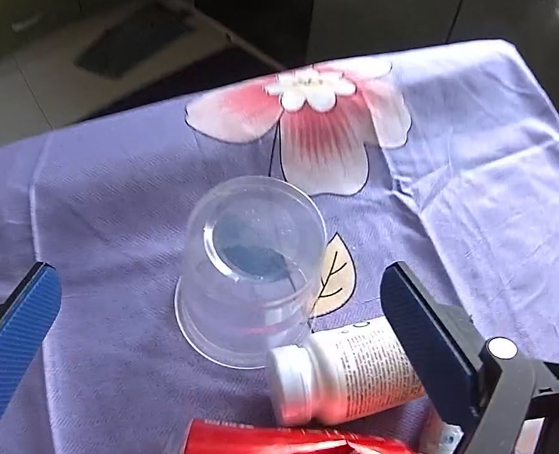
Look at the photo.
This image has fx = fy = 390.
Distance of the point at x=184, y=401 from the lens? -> About 0.18 metres from the camera.
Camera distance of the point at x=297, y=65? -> Roughly 1.18 metres from the viewpoint.
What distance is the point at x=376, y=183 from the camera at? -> 0.25 metres or so.
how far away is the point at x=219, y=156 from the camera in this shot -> The point at x=219, y=156 sits about 0.23 metres away.
